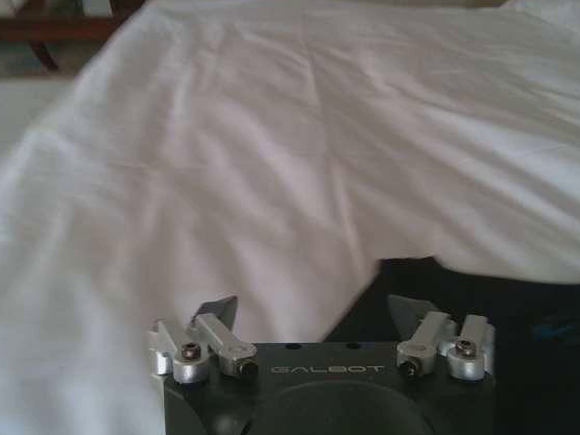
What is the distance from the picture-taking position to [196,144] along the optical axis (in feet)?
1.70

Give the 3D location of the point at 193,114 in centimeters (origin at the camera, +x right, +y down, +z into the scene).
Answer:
(-13.6, -14.5, 57.8)

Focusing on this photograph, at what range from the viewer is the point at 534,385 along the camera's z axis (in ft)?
0.91

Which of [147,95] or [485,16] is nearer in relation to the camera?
[147,95]

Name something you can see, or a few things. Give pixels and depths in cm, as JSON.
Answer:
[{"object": "T-shirt", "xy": [541, 322], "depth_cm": 31.2}]

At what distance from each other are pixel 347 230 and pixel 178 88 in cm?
41.2

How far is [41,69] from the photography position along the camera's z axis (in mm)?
2291

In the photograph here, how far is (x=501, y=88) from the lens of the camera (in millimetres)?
654

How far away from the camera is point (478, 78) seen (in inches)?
26.63

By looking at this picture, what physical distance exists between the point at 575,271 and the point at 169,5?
1.04m

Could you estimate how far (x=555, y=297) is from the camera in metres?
0.33

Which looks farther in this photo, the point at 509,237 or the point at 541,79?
the point at 541,79

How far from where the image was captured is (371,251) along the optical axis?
0.37 meters

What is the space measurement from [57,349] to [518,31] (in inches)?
44.02

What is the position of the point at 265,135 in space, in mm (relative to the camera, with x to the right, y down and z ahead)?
(-31, -105, 523)

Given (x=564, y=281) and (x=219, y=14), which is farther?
(x=219, y=14)

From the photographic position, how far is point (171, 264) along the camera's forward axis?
14.03 inches

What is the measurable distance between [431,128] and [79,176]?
443mm
